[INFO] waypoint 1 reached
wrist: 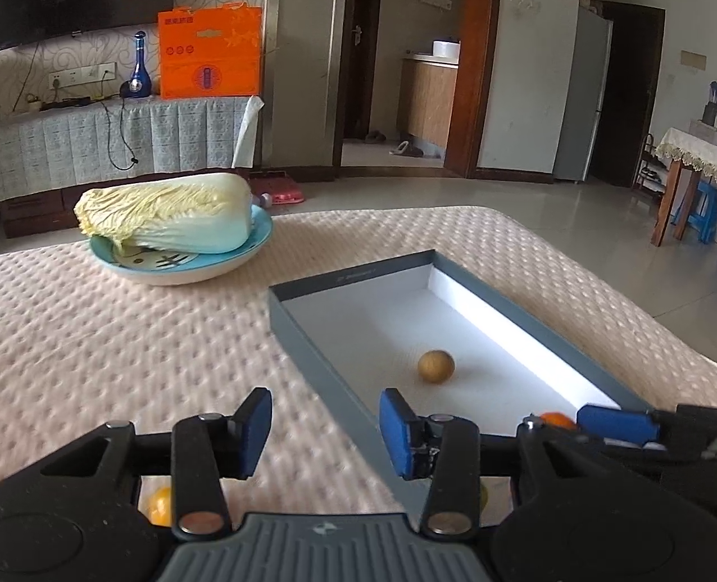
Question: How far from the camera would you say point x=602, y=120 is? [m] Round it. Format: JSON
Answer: {"result_m": 3.16}

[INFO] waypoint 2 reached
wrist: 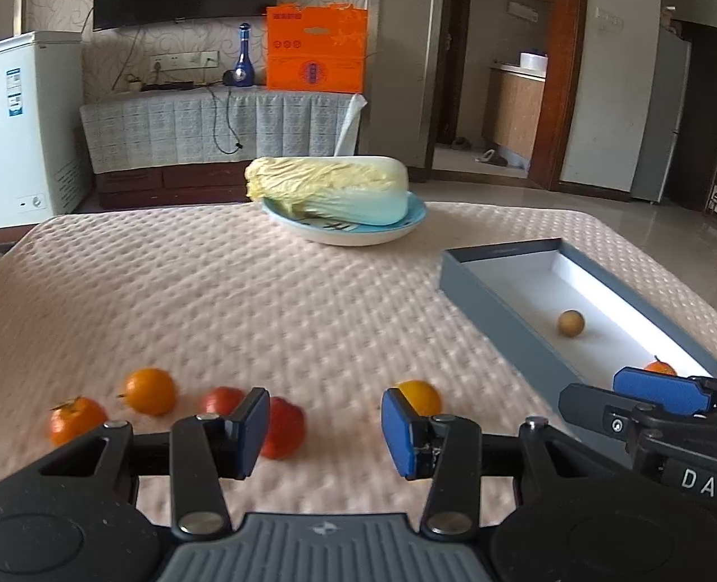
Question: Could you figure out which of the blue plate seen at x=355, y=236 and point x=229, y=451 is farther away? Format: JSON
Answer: {"result": "blue plate seen at x=355, y=236"}

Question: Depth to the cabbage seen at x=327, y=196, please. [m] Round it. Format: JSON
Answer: {"result_m": 0.47}

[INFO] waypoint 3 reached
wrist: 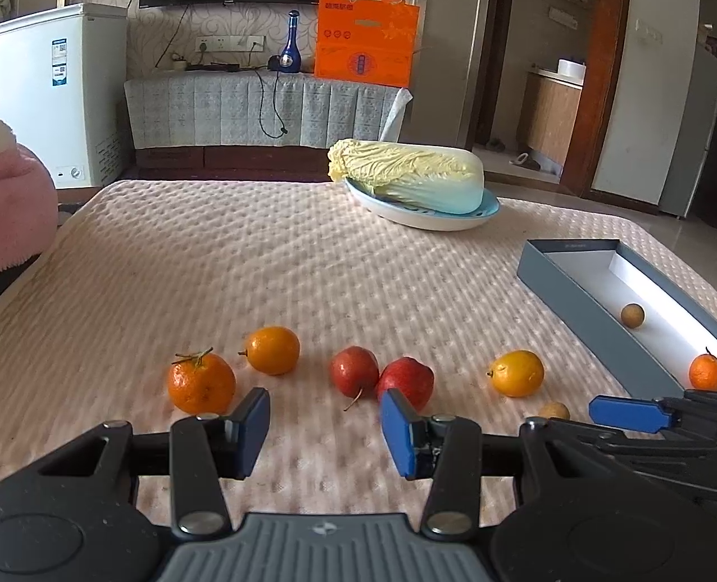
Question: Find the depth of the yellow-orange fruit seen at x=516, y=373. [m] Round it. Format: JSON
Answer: {"result_m": 0.26}

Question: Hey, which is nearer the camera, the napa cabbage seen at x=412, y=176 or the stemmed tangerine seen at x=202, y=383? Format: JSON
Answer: {"result": "stemmed tangerine"}

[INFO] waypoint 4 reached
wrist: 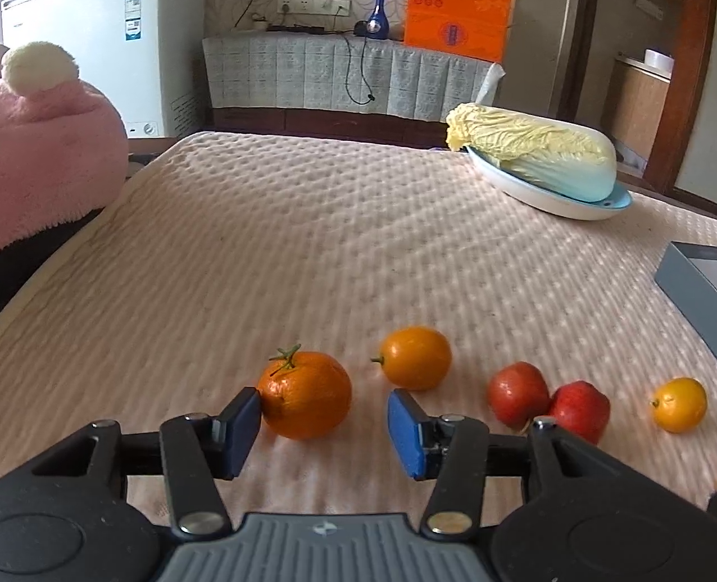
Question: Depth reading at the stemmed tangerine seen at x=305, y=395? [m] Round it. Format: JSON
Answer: {"result_m": 0.14}

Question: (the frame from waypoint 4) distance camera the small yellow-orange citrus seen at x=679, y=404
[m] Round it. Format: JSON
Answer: {"result_m": 0.18}

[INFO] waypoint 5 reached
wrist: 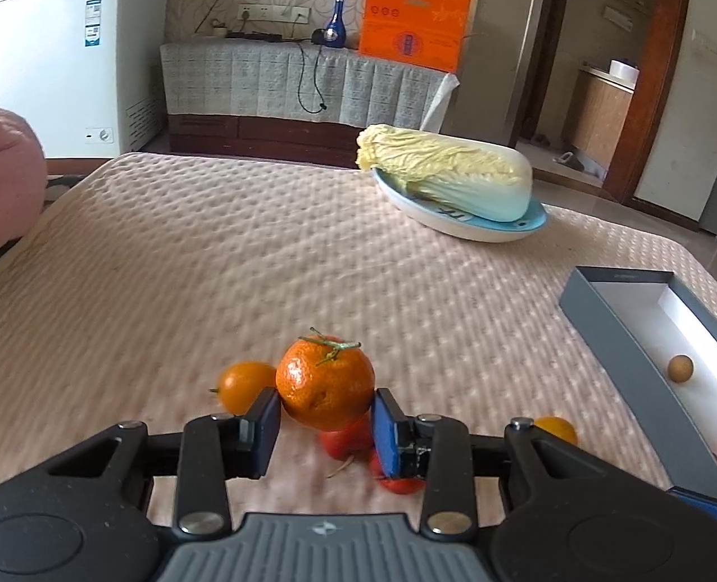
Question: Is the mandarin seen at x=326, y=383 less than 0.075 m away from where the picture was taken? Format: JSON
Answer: {"result": false}

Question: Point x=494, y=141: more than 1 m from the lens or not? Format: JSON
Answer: {"result": true}

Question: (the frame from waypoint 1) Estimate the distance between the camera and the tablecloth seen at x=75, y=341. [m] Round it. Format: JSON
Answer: {"result_m": 0.29}

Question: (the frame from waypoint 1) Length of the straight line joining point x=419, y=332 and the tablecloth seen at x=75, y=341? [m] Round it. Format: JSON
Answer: {"result_m": 0.29}

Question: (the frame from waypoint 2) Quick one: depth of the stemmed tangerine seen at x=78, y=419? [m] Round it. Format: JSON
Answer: {"result_m": 0.19}

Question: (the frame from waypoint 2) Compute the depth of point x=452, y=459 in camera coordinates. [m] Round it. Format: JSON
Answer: {"result_m": 0.08}

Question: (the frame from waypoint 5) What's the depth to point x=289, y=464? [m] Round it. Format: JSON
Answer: {"result_m": 0.19}

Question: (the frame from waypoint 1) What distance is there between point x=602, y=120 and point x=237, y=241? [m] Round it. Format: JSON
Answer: {"result_m": 3.94}

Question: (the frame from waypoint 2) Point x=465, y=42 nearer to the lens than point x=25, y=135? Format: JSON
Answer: {"result": false}

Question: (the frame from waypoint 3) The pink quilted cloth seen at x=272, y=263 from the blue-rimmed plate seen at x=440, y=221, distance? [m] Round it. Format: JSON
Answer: {"result_m": 0.19}

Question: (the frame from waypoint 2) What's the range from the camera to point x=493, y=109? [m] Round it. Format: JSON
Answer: {"result_m": 3.23}

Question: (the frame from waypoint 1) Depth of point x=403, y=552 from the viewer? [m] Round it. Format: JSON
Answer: {"result_m": 0.05}

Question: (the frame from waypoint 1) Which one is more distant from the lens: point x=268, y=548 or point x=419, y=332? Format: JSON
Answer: {"result": "point x=419, y=332"}

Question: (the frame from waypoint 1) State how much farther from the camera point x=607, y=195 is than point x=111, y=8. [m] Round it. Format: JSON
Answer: {"result_m": 1.80}

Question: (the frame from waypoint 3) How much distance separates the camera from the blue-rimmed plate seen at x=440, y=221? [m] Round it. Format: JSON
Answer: {"result_m": 0.45}

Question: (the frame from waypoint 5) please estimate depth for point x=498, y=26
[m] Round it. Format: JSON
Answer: {"result_m": 1.68}

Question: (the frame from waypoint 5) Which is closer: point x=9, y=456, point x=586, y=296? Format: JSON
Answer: {"result": "point x=9, y=456"}

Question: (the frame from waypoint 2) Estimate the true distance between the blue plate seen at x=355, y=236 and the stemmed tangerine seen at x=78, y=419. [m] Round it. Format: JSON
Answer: {"result_m": 0.32}

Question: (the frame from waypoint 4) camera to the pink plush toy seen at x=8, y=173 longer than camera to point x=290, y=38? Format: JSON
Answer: {"result": false}

